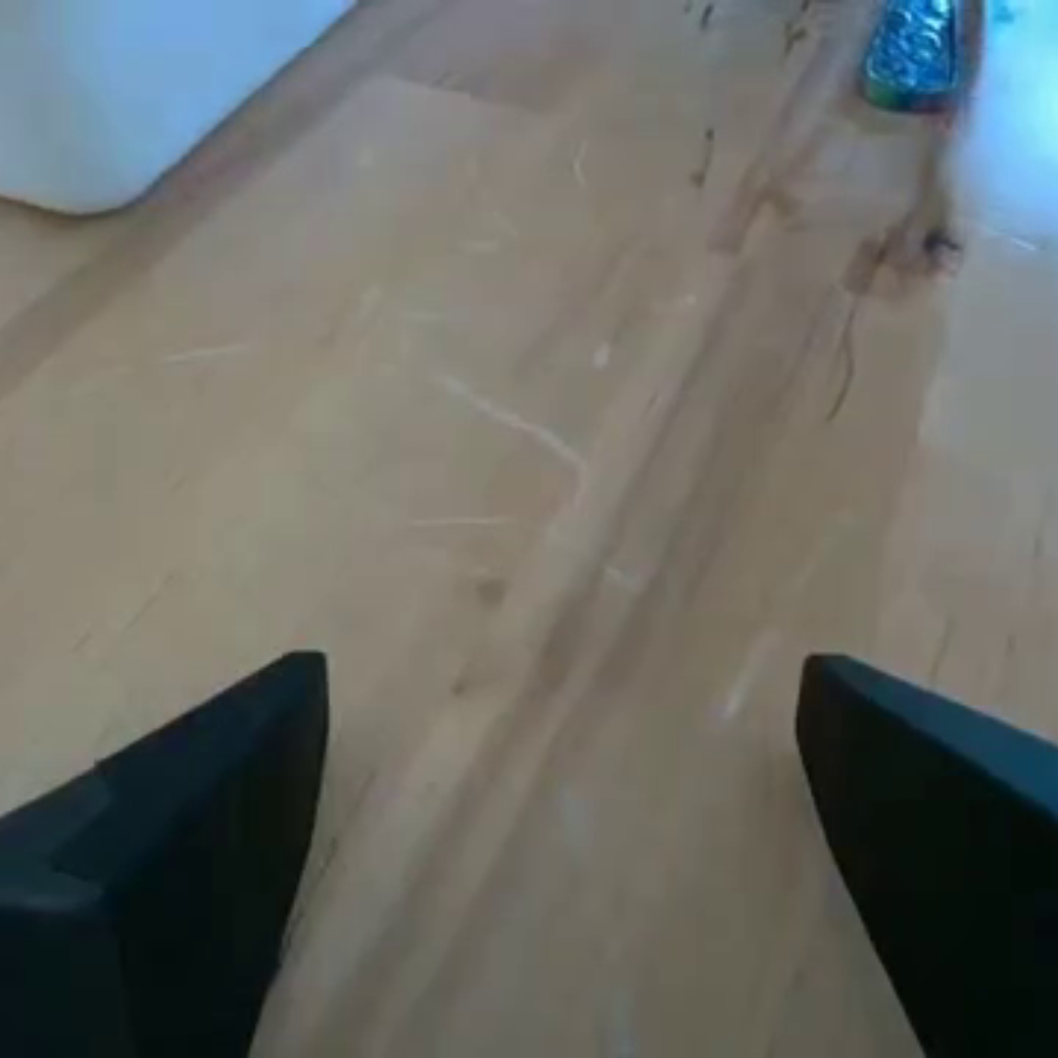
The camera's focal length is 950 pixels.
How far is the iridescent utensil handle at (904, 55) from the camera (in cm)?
21.6
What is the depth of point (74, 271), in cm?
17.1
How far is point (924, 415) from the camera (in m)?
0.15
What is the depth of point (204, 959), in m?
0.07
